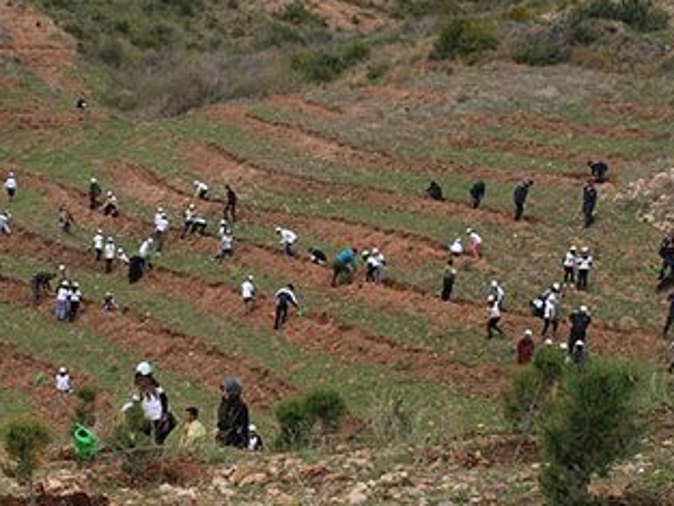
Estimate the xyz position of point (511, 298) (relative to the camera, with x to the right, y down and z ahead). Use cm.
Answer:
(368, 95, 2540)

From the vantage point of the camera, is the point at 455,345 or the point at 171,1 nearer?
the point at 455,345

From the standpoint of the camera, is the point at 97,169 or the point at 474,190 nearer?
the point at 474,190

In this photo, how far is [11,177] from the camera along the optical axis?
36445mm

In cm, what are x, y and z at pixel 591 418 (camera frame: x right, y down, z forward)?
(168, 110, 802)

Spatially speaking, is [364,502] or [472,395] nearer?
[364,502]

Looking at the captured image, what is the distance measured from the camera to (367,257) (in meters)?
27.7

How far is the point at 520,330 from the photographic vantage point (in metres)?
23.9

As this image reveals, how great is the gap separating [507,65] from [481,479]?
123 ft

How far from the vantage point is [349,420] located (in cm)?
1734

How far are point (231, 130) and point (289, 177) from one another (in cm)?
693

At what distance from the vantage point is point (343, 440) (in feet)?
45.8

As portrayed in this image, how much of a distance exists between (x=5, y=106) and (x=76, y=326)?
2297 centimetres

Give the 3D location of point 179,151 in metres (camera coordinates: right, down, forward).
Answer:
(-5.32, -3.43, 39.73)

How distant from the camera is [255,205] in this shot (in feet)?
110

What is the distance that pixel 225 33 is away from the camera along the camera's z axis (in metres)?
66.6

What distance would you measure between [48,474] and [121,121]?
37.2 meters

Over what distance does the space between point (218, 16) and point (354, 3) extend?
10401 millimetres

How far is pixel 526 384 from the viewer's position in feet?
41.5

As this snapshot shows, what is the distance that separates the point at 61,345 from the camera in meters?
25.1

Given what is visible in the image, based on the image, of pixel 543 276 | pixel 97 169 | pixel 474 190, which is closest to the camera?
pixel 543 276

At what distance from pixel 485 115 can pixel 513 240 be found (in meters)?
11.5

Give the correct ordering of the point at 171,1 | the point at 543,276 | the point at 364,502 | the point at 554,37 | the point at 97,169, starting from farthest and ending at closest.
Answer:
the point at 171,1 → the point at 554,37 → the point at 97,169 → the point at 543,276 → the point at 364,502
